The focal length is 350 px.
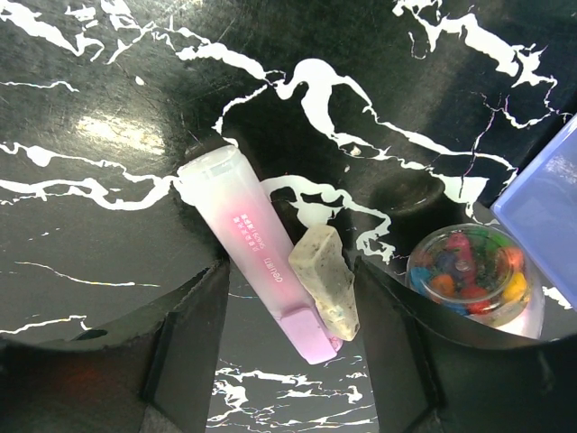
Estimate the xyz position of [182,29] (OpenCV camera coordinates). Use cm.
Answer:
(-3.1, -5.4, 9.9)

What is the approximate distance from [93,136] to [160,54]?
1.39 inches

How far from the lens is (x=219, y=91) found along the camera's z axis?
110 mm

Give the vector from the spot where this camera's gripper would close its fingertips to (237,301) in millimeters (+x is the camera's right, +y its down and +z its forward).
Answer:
(-24, 19, 17)

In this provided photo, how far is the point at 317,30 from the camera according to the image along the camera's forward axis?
0.338ft

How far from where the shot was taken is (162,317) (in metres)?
0.086

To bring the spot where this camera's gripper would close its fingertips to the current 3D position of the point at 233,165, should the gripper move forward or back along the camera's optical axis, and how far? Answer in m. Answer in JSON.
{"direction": "back", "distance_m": 0.036}

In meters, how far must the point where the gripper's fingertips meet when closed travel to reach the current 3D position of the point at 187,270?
0.043

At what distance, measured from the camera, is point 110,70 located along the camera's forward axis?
0.102 metres

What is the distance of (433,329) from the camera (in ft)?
0.243

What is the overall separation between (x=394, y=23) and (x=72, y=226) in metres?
0.131

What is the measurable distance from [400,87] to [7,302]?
179 mm

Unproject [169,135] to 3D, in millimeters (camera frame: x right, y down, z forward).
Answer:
(-40, -28, 116)

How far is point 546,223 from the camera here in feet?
0.417

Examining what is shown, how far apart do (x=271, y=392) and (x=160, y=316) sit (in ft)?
0.511

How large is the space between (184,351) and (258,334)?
0.093 meters

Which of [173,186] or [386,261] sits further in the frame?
[386,261]

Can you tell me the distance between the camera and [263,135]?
12.0cm

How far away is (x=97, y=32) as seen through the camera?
3.81 inches

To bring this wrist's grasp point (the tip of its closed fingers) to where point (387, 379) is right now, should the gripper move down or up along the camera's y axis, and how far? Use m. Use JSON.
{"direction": "down", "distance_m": 0.024}

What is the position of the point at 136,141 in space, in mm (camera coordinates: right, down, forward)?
(-51, -26, 116)

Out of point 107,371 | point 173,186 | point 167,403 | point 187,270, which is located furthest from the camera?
point 187,270

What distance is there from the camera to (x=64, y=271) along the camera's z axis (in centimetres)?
14.3

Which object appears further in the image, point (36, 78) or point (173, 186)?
point (173, 186)

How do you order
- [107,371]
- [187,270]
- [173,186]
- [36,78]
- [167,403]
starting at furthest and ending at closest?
[187,270] > [173,186] > [36,78] > [167,403] > [107,371]

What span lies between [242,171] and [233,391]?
0.501 ft

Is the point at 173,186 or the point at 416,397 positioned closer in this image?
the point at 416,397
